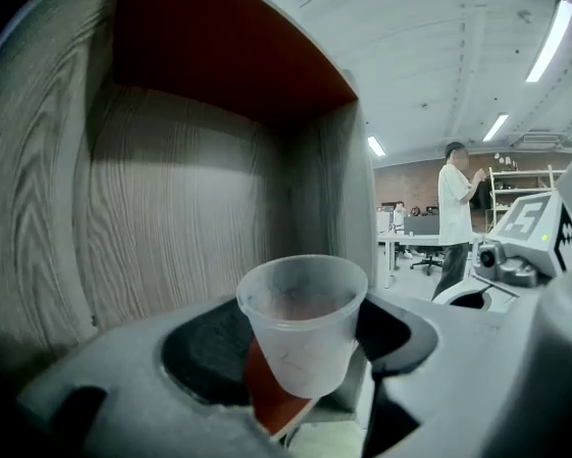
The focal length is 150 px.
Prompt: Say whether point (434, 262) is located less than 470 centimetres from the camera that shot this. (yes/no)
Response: yes

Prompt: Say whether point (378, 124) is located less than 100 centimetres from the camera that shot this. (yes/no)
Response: no

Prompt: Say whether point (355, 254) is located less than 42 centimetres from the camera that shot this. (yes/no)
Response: yes

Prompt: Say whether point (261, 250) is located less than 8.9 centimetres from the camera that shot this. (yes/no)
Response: no

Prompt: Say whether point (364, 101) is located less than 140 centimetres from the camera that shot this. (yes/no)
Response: no

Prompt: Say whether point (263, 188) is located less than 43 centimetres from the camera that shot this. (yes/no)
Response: yes

